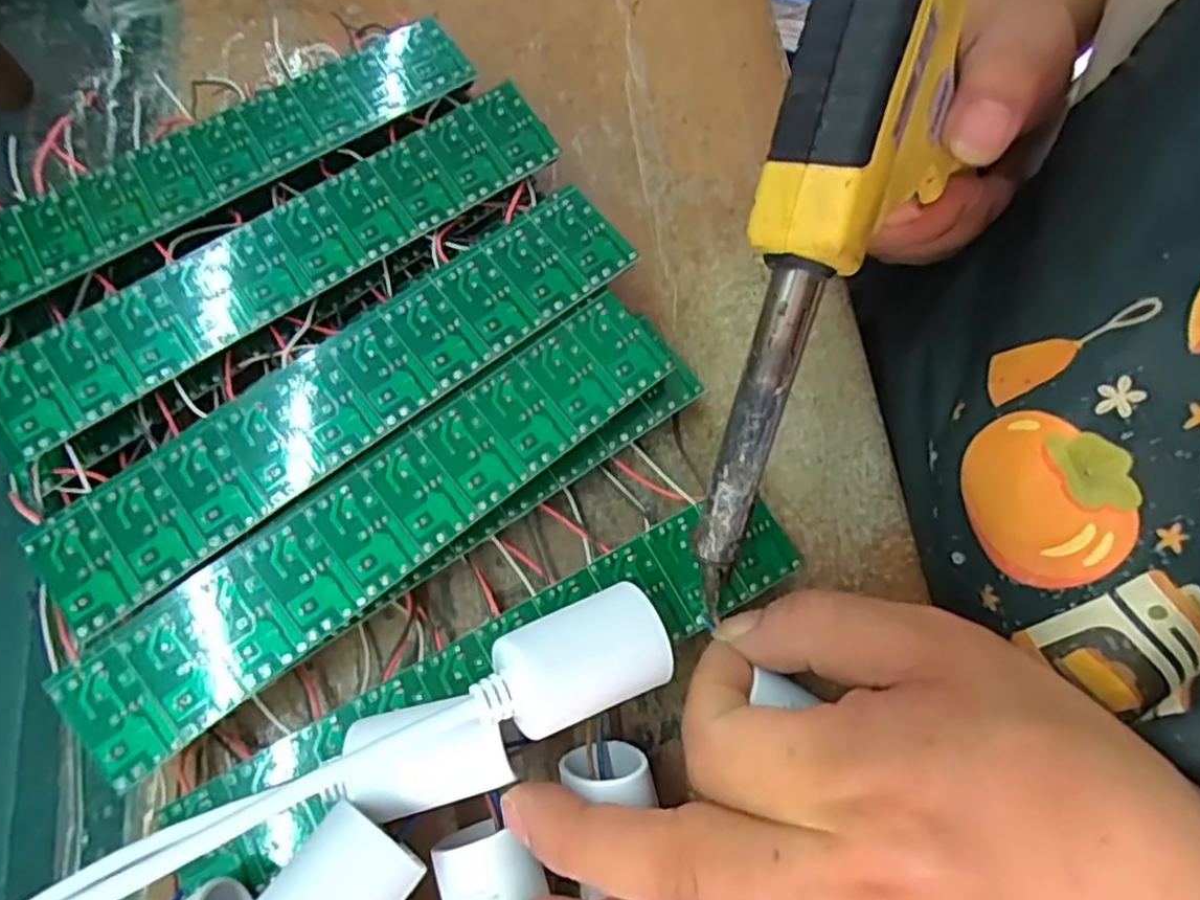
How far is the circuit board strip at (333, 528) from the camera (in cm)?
21.9
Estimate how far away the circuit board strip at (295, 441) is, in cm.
22.7
